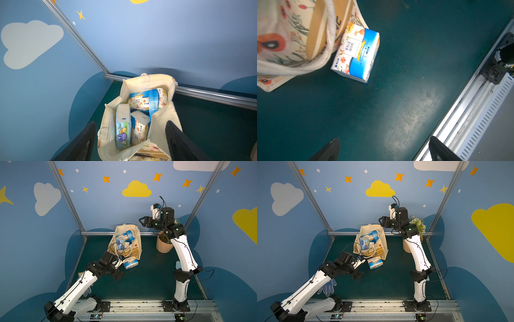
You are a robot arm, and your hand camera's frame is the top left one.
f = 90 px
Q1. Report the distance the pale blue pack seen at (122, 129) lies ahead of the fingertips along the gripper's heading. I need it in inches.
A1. 6.3 in

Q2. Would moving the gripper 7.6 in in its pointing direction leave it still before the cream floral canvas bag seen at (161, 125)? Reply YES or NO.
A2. NO

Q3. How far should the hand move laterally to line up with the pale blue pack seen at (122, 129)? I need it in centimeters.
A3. left 2.4 cm

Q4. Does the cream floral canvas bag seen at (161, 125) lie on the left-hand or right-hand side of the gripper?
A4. right

